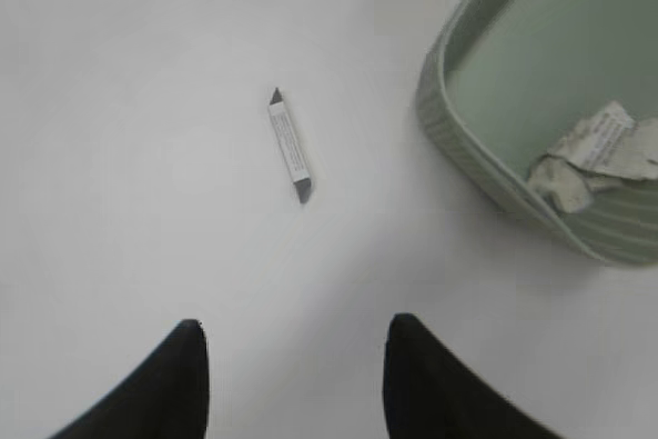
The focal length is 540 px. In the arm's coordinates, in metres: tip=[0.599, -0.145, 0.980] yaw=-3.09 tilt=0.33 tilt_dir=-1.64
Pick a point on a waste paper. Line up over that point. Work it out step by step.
Waste paper: at (598, 151)
Going straight down, the gripper lands at: (280, 257)
Gap right in the picture ~ 0.171 m
Gap up in the picture ~ 0.057 m
Picture right, in the arm's axes = (cos(yaw), sin(yaw)) = (cos(-3.09), sin(-3.09)) = (-0.999, -0.052)
Picture up, in the arm's axes = (-sin(yaw), cos(yaw)) = (0.052, -0.999)
Move = gap right * picture right + gap up * picture up = 0.171 * (-0.999, -0.052) + 0.057 * (0.052, -0.999) = (-0.168, -0.066) m
Goal = tip + move = (0.599, -0.145) + (-0.168, -0.066) = (0.431, -0.211) m
Length of the move = sqrt((-0.168)**2 + (-0.066)**2) = 0.180 m
Lined up before the move (within 0.02 m)? 0.180 >= 0.02, so no
